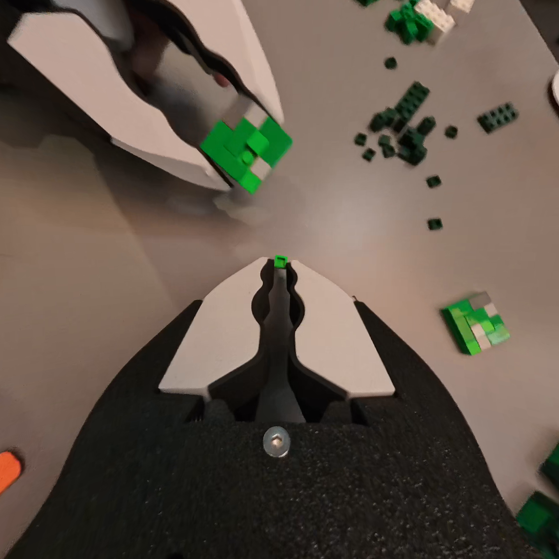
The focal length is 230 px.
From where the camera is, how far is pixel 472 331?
0.502 feet

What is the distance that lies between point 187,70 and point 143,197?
4.22 inches

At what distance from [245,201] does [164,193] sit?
0.181 ft

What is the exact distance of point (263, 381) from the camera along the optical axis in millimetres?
75

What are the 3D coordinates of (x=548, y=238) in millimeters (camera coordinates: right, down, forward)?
(204, -31, 178)

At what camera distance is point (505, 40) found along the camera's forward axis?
21.1cm

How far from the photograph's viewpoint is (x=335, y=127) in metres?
0.180

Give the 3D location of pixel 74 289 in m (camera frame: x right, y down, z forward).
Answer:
(-0.125, 0.006, 0.143)

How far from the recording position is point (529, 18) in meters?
0.219

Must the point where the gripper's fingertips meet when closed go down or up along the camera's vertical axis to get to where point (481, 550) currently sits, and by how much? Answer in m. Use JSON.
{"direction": "down", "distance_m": 0.052}

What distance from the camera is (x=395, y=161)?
0.589 feet

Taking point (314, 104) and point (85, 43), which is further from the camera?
point (314, 104)

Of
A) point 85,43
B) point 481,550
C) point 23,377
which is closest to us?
point 481,550

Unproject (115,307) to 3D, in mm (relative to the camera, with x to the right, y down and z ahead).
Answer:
(-101, 17, 144)

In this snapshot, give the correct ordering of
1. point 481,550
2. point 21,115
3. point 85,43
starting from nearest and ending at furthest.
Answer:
point 481,550 < point 85,43 < point 21,115

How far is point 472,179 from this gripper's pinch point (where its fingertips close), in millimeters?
169

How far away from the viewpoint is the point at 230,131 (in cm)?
11.1

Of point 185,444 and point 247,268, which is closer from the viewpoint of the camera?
point 185,444

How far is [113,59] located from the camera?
96mm

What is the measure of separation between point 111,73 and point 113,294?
0.364 feet

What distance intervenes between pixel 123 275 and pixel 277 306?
9.9cm

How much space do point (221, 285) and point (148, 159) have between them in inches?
2.80

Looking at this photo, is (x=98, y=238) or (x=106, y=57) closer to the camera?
(x=106, y=57)

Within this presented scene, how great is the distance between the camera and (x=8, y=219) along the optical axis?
0.483 feet

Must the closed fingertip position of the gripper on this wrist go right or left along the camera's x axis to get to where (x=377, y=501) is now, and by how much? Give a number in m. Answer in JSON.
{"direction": "right", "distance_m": 0.017}

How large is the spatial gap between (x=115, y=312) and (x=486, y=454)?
245 millimetres

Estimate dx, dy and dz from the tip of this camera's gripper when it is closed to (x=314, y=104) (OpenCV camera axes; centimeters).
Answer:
(2.7, -12.7, 3.9)
